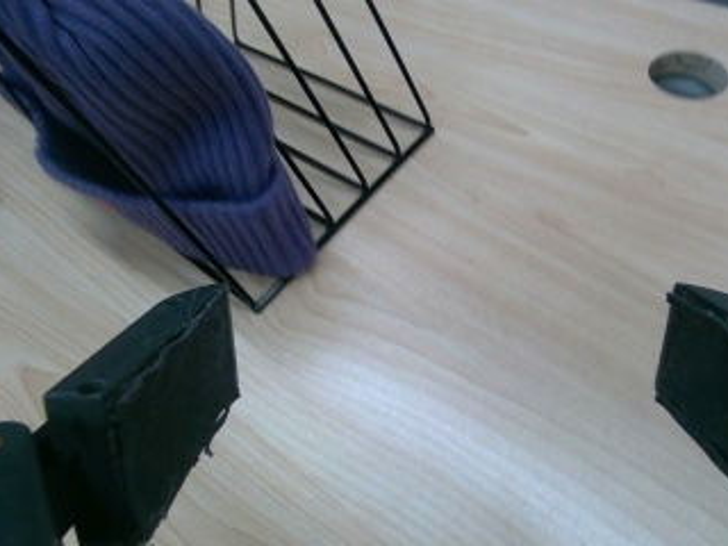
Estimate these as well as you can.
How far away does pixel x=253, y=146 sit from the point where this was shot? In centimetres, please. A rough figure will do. 21 cm
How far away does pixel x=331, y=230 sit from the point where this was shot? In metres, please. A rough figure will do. 0.28 m
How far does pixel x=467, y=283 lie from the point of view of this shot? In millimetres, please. 254 mm
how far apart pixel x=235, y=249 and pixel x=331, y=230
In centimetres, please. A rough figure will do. 6 cm
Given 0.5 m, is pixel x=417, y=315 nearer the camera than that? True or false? true
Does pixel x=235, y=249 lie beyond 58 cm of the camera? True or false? false
